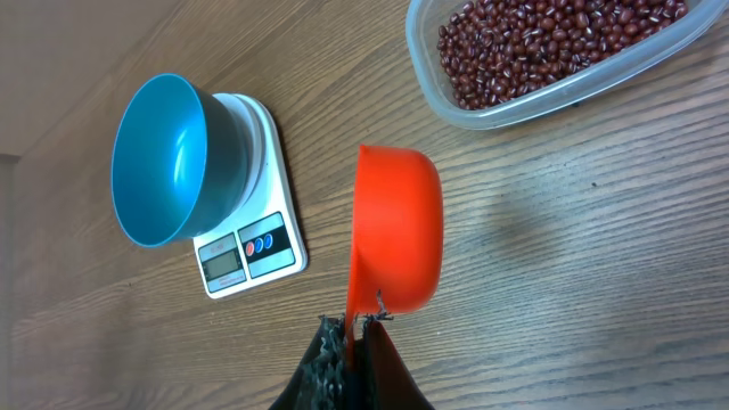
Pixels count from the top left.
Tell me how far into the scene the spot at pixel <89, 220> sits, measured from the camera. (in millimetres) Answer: about 648 millimetres
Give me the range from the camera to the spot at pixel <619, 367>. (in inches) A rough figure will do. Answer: about 9 inches
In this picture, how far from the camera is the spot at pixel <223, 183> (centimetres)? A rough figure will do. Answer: about 34 centimetres
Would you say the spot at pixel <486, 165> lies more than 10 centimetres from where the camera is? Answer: yes
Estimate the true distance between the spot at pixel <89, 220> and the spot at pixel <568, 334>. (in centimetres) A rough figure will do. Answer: about 74 centimetres
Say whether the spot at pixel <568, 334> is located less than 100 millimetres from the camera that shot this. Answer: no
